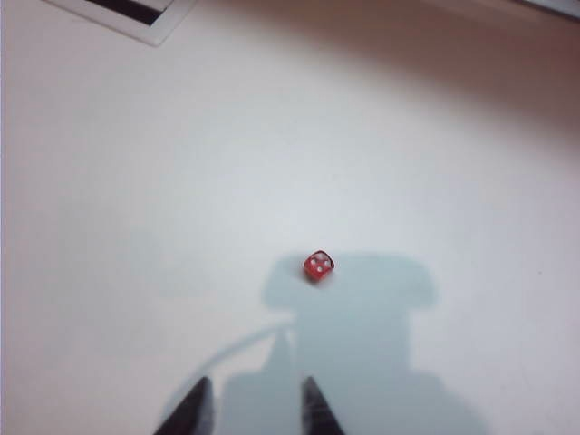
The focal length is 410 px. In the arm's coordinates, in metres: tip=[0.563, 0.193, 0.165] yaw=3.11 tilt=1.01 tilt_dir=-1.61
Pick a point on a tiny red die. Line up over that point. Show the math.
Tiny red die: at (317, 265)
Going straight down, the gripper lands at: (273, 400)
Gap right in the picture ≈ 0.020 m
Gap up in the picture ≈ 0.062 m
Picture right, in the arm's axes = (cos(yaw), sin(yaw)) = (cos(3.11), sin(3.11)) = (-1.000, 0.032)
Picture up, in the arm's axes = (-sin(yaw), cos(yaw)) = (-0.032, -1.000)
Move = gap right × picture right + gap up × picture up = 0.020 × (-1.000, 0.032) + 0.062 × (-0.032, -1.000) = (-0.022, -0.061) m
Goal = tip + move = (0.563, 0.193) + (-0.022, -0.061) = (0.541, 0.132) m
Distance to move = √((-0.022)² + (-0.061)²) = 0.065 m
Lined up already (within 0.02 m)? 0.065 ≥ 0.02, so no
